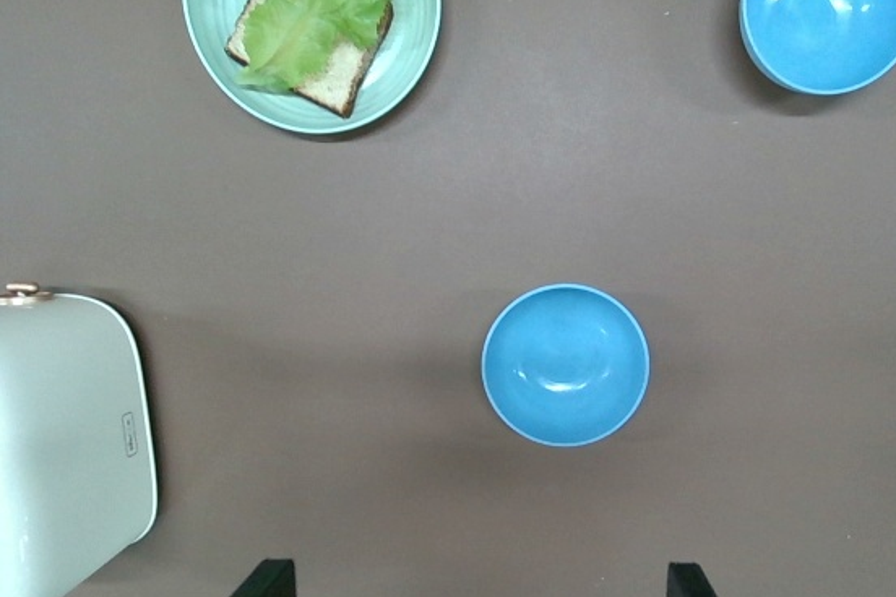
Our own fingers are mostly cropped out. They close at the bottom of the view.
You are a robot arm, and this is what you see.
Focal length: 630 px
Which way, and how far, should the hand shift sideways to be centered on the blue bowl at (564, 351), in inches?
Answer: Approximately 1.7 in right.
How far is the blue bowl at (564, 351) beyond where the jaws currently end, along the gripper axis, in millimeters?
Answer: I'd say 392 mm.
